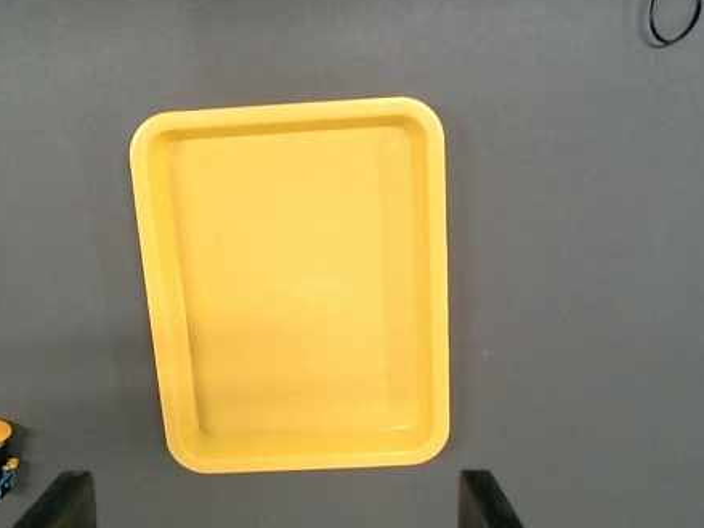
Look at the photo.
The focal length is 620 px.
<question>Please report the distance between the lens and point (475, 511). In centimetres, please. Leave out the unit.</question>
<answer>13.3</answer>
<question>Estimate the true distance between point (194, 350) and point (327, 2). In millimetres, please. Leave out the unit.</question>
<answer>336</answer>
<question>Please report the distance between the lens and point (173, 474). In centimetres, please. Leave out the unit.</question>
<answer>61.4</answer>
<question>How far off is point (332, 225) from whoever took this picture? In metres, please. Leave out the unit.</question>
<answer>0.563</answer>
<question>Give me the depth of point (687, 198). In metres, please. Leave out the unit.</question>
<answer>0.572</answer>
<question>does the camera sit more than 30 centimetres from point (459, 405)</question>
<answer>Yes</answer>
